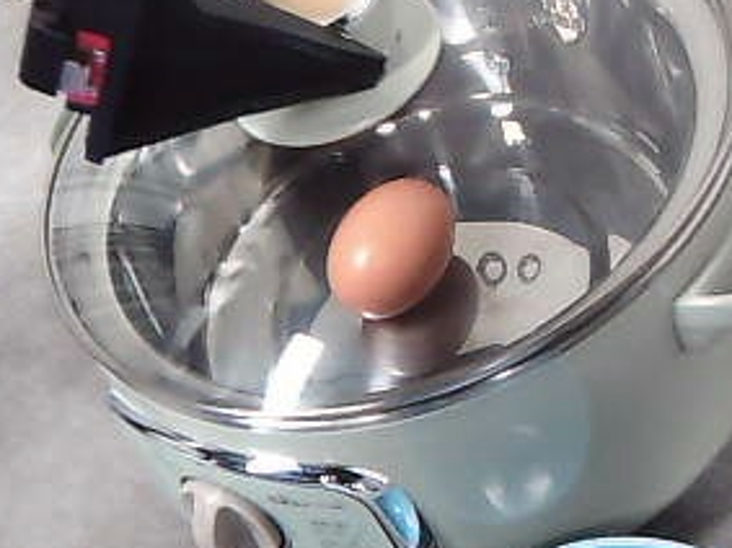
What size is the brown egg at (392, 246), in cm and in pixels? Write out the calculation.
True size ≈ 5.4 cm
Edges: (360, 310), (425, 181)
Size in pixels = √((425 − 360)² + (310 − 181)²) = 144 px
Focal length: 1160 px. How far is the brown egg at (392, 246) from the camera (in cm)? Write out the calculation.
Depth = focal length × true size / size in pixels = 1160 × 5.4 / 144 = 43.5 cm
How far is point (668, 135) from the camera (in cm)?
39.1
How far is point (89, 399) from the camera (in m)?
0.565
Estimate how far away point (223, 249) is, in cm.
49.7
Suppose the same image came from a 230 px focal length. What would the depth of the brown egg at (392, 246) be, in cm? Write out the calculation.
Depth = focal length × true size / size in pixels = 230 × 5.4 / 144 = 8.6 cm
